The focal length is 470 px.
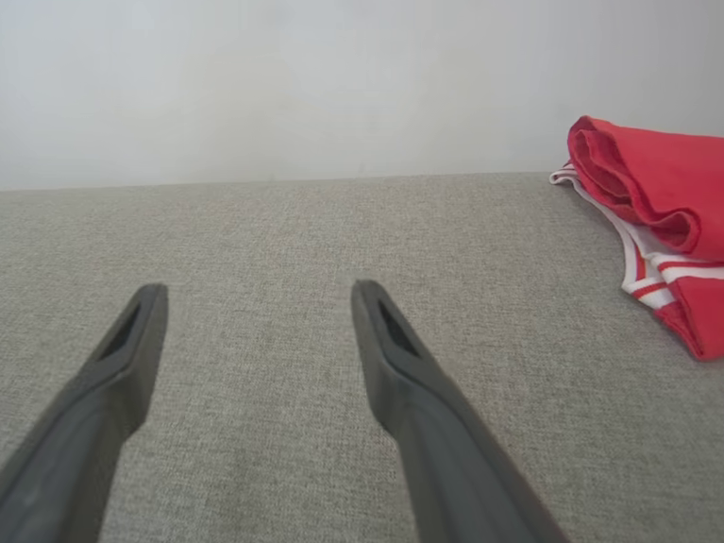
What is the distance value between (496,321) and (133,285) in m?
0.18

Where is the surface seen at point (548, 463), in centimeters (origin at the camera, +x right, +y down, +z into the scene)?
(5.8, 6.0, 15.5)

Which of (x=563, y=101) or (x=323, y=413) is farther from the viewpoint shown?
(x=563, y=101)

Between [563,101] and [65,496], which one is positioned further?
[563,101]

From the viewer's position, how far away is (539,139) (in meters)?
0.48

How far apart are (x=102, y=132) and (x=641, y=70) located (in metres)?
0.56

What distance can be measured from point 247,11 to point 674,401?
452mm

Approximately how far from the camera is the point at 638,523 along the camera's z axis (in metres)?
0.14

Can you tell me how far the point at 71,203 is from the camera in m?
0.35

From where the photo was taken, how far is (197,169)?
532mm

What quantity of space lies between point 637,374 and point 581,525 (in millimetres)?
66

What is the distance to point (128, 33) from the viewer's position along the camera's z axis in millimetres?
455

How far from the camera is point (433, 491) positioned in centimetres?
6.8

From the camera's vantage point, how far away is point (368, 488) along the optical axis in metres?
0.15

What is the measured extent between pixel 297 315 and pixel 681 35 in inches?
16.59

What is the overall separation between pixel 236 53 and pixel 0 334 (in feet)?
1.20

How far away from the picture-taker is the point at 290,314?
21.4 centimetres

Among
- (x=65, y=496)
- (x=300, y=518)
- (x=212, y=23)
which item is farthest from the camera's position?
(x=212, y=23)

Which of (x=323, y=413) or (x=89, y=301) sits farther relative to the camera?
(x=89, y=301)

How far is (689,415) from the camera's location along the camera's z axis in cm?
16.9

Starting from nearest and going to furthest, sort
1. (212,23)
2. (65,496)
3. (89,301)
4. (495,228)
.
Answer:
(65,496) < (89,301) < (495,228) < (212,23)

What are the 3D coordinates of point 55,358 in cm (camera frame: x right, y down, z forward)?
(-14.3, 4.1, 19.4)

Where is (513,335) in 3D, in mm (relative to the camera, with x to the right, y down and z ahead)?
(60, 26, 200)
